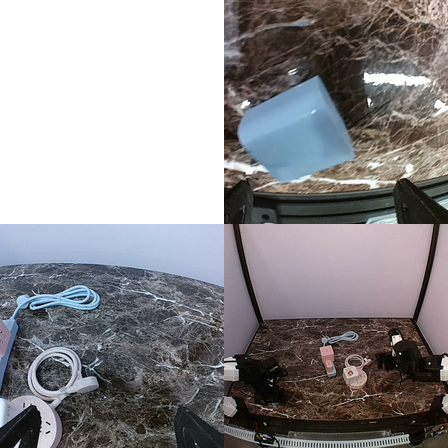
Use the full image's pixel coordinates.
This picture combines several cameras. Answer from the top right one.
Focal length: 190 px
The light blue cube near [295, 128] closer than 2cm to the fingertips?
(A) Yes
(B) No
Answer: B
